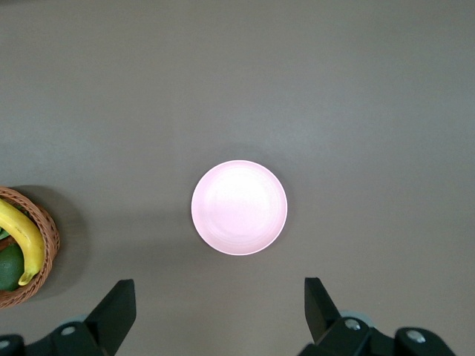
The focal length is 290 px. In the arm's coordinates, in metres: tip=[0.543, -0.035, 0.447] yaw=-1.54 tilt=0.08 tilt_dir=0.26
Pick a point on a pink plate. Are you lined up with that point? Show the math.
Pink plate: at (239, 208)
Spot straight below the gripper: (236, 200)
Gap right in the picture ≈ 0.005 m
Gap up in the picture ≈ -0.018 m
Picture right, in the arm's axes = (cos(yaw), sin(yaw)) = (cos(-1.54), sin(-1.54)) = (0.031, -1.000)
Picture up, in the arm's axes = (-sin(yaw), cos(yaw)) = (1.000, 0.031)
Move = gap right · picture right + gap up · picture up = 0.005 · (0.031, -1.000) + (-0.018) · (1.000, 0.031) = (-0.018, -0.006) m
Target = tip + move = (0.543, -0.035) + (-0.018, -0.006) = (0.525, -0.041) m
Length of the move = √((-0.018)² + (-0.006)²) = 0.019 m
Lined up (within 0.02 m)? 0.019 < 0.02, so yes
